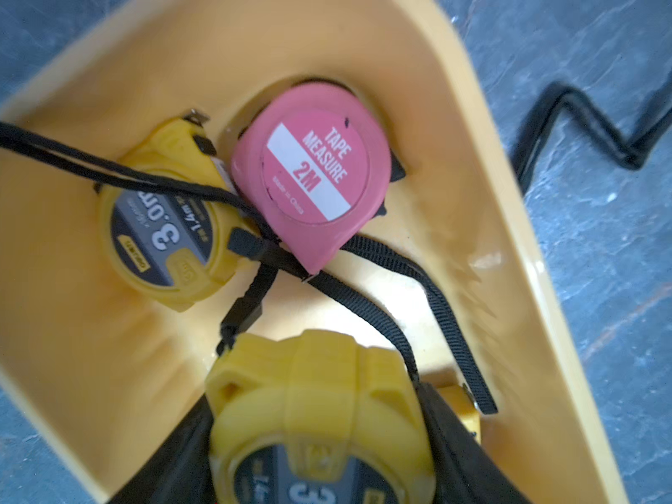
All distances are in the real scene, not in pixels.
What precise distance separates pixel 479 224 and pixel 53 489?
11.65 inches

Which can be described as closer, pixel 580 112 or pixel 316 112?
pixel 316 112

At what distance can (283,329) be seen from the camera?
14.9 centimetres

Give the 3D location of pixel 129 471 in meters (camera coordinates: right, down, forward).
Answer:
(-0.081, 0.080, 0.107)

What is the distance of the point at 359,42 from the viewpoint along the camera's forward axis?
3.24 inches

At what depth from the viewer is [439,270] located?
140 millimetres

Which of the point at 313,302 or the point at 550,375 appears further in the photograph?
the point at 313,302

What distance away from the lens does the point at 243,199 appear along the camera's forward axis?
0.360ft

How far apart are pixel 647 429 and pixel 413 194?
0.188m

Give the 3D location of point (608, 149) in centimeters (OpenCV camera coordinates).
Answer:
(12.0, -4.3, 13.3)

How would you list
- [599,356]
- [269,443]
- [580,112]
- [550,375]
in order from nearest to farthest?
[269,443] < [550,375] < [580,112] < [599,356]

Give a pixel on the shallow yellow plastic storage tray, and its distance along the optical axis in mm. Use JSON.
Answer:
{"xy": [39, 271], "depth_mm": 93}

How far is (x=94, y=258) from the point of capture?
0.364 feet

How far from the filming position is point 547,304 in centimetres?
8.1

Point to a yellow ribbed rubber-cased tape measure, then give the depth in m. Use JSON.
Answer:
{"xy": [318, 380], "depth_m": 0.066}

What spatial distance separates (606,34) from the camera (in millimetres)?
123

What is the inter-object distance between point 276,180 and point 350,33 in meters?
0.051

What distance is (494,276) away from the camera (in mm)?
99

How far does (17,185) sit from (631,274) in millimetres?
253
